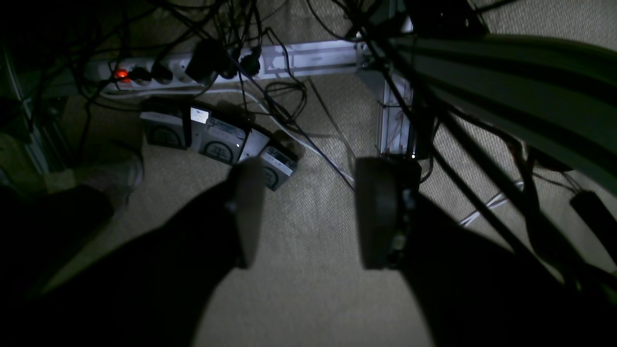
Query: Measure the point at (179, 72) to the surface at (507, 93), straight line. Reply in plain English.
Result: That's roughly 19.6 in.
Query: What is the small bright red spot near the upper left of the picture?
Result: It looks like a small glowing red light on a pale strip.
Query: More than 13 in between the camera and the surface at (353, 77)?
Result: yes
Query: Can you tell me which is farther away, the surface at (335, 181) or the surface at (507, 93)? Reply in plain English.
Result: The surface at (335, 181) is farther.
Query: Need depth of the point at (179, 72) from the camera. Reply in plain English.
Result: 18.7 in from the camera.
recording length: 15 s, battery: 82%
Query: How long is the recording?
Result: 15 seconds
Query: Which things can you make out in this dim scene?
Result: Cables, small dark boxes, a pale strip, a red light, metal bars and dark gripper fingers.
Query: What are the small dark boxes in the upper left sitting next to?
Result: They are next to a pale strip with tangled cables around it.
